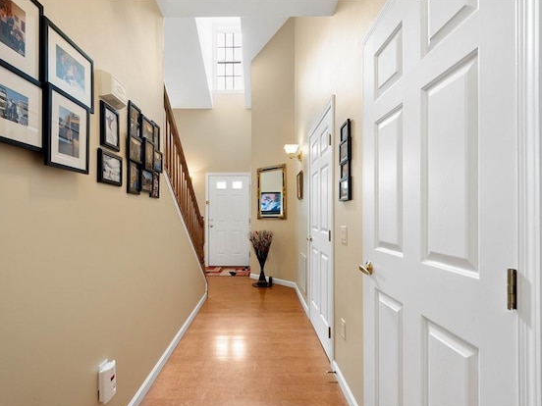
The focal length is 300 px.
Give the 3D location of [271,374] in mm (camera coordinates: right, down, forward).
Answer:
(1, 1239, 2171)

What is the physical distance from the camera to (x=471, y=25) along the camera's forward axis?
812mm

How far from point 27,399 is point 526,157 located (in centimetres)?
154

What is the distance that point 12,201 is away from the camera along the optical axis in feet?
2.94

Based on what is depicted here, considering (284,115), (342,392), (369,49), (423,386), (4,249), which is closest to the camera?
(4,249)

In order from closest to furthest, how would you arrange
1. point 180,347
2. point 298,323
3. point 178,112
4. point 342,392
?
1. point 342,392
2. point 180,347
3. point 298,323
4. point 178,112

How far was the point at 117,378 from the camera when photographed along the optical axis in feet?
4.97

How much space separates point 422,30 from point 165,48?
4891 millimetres

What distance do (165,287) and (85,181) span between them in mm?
1285

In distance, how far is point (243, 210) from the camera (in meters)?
6.44

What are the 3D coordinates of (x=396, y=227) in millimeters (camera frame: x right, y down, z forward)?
(493, 95, 1210)

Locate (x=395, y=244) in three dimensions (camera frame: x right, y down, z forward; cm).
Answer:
(49, 17, 122)

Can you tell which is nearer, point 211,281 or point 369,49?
point 369,49

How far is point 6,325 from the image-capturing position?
867 mm

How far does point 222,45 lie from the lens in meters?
6.92

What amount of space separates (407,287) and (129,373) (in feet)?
5.10

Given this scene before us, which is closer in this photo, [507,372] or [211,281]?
[507,372]

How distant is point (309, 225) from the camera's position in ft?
11.4

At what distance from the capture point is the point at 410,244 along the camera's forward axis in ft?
3.58

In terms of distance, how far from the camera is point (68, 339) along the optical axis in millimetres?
1154

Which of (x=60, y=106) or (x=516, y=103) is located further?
(x=60, y=106)

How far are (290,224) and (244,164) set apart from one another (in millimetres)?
2195

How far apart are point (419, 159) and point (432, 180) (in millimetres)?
99
